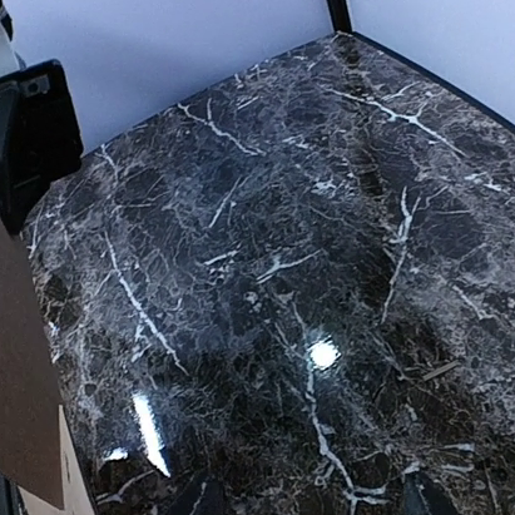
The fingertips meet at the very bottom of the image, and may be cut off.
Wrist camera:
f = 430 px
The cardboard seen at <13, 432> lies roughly 86 mm from the fingertips.
